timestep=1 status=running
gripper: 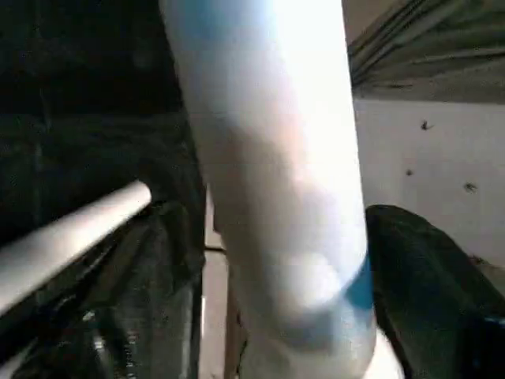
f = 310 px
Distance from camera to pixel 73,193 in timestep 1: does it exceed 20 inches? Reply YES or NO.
NO.
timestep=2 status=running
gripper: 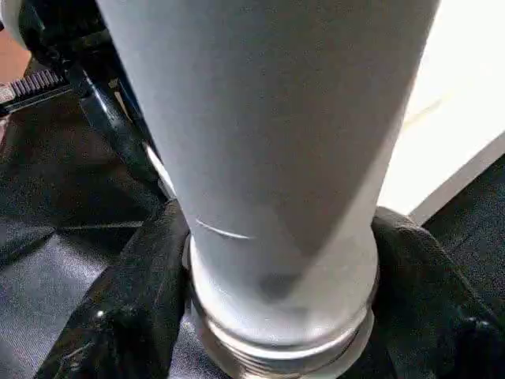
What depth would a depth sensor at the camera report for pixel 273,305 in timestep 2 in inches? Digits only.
2.9
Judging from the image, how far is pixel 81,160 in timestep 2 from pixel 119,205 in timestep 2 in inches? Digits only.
2.3
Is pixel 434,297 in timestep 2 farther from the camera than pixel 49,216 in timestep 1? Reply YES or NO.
NO.
